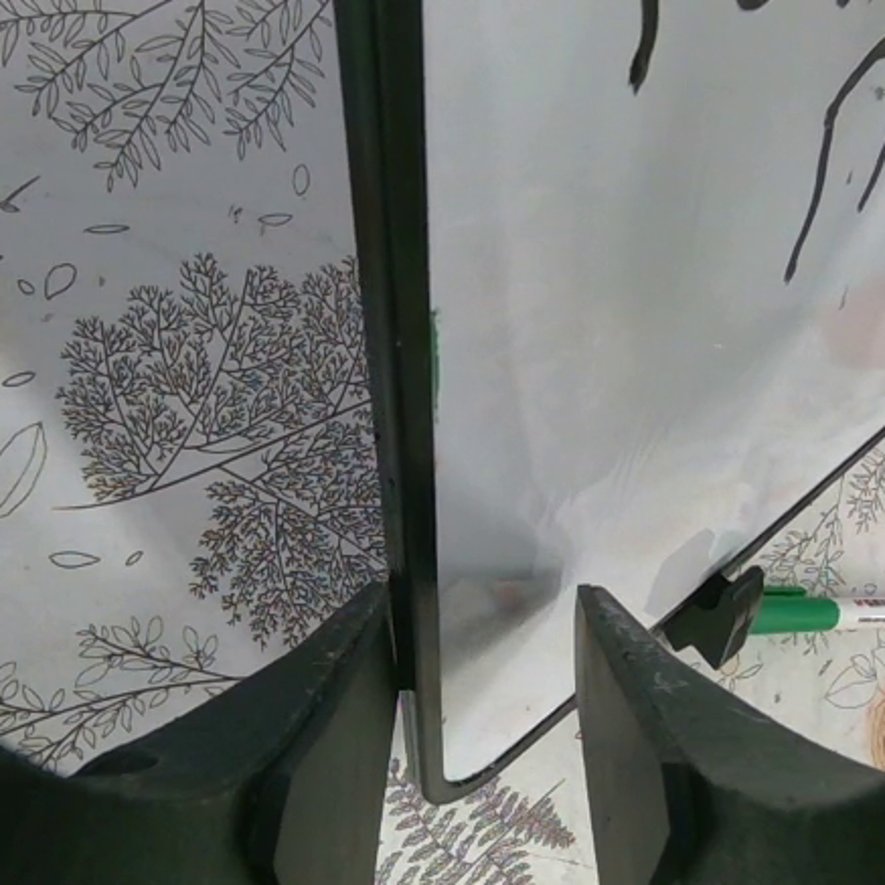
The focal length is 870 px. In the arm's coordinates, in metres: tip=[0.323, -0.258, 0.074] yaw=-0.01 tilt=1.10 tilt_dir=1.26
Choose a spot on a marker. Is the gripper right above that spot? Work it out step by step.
Marker: pixel (788, 616)
Spot straight below the gripper: (485, 604)
Error right in the picture ~ 0.133 m
Error up in the picture ~ -0.001 m
Picture right, in the arm's axes = (cos(yaw), sin(yaw)) = (cos(-0.01), sin(-0.01)) = (1.000, -0.010)
Picture up, in the arm's axes = (-sin(yaw), cos(yaw)) = (0.010, 1.000)
Move = error right * picture right + error up * picture up = 0.133 * (1.000, -0.010) + (-0.001) * (0.010, 1.000) = (0.133, -0.002) m
New position = tip + move = (0.323, -0.258) + (0.133, -0.002) = (0.456, -0.260) m
Length of the move = sqrt(0.133**2 + (-0.002)**2) = 0.133 m
Lined up (within 0.02 m)? 0.133 >= 0.02, so no
